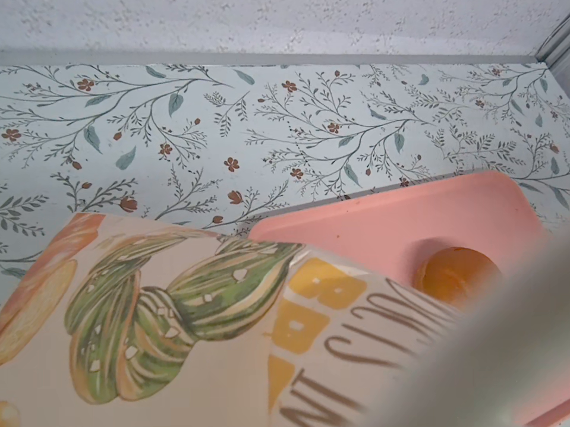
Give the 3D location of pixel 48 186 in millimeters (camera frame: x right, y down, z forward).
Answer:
(-220, -21, 370)

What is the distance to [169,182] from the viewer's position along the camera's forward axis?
16.11 inches

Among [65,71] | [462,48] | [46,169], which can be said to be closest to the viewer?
[46,169]

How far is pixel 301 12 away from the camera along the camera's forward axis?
558mm

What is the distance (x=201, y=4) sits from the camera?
500 mm

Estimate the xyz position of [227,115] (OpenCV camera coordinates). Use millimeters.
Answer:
(-68, -102, 476)

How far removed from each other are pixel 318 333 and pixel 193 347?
37mm

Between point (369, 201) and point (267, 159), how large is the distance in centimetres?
12.4

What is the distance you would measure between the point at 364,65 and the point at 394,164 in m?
0.162

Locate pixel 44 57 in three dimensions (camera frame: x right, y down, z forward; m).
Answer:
(-0.264, -0.157, 0.452)

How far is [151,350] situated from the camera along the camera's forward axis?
0.117m

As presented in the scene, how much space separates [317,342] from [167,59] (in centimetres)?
46.6

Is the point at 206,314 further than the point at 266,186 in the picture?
No

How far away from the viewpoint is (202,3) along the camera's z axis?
1.643 feet

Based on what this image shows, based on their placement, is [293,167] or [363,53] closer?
[293,167]

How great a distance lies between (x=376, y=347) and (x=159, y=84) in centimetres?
43.8

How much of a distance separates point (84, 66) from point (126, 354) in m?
0.418

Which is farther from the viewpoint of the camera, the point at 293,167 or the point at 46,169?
the point at 293,167

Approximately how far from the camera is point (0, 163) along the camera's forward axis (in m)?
0.368

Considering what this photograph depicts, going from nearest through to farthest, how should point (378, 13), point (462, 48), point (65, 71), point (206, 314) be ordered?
point (206, 314), point (65, 71), point (378, 13), point (462, 48)

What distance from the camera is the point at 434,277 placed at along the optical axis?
39.8cm

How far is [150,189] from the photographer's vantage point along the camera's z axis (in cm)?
39.8

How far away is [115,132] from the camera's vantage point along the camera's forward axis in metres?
0.421
